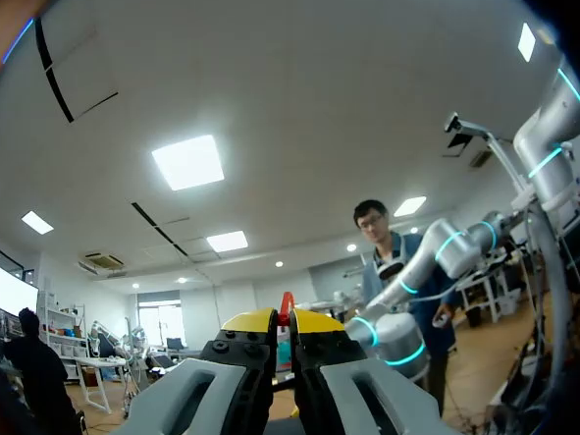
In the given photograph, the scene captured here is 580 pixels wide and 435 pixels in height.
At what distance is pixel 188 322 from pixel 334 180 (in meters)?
5.12

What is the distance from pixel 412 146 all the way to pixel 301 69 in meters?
1.91

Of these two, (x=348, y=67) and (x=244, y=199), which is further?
(x=244, y=199)

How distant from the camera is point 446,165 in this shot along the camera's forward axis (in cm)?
297.1

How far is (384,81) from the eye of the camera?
4.673 feet

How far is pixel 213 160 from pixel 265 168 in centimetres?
57.3

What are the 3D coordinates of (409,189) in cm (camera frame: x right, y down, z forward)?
(224.3, -53.9, 341.5)

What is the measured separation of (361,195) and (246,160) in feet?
6.56

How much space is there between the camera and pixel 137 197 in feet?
6.15

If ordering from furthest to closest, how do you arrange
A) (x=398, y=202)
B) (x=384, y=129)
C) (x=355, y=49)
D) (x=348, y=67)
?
(x=398, y=202) > (x=384, y=129) > (x=348, y=67) > (x=355, y=49)

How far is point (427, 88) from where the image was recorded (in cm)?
148.9

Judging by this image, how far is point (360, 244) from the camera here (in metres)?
5.04

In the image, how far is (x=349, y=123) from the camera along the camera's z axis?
1838 millimetres

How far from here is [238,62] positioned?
1087mm

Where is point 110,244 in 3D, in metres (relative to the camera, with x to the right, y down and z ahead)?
(-2.884, 0.415, 2.394)

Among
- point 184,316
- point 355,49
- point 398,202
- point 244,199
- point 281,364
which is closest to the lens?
point 355,49

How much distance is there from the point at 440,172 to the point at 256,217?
11.290 feet

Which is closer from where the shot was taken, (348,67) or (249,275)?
(348,67)

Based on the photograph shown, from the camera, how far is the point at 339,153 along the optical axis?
221.6 cm

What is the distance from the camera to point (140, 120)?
118.0cm

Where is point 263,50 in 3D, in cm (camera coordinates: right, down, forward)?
(-17.1, -111.7, 105.0)

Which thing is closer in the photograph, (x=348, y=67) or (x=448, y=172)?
(x=348, y=67)

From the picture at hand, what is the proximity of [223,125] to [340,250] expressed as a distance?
4250 millimetres
